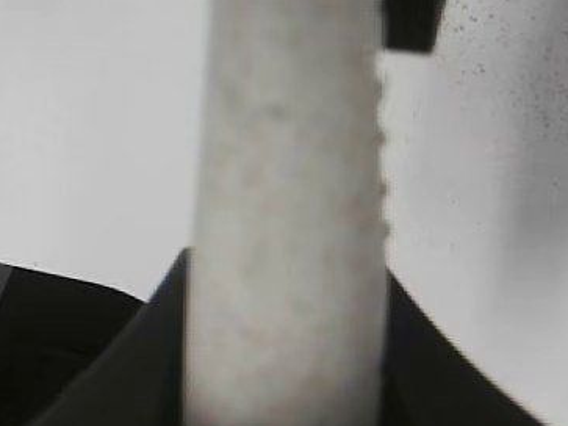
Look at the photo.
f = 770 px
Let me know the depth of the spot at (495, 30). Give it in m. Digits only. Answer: 0.190
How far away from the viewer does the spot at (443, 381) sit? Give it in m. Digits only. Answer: 0.082
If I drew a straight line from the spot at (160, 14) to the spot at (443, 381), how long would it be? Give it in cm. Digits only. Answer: 15.7
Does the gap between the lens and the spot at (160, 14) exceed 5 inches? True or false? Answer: true
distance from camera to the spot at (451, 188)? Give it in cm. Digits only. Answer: 22.2
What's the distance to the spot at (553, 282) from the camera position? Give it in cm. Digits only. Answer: 23.2
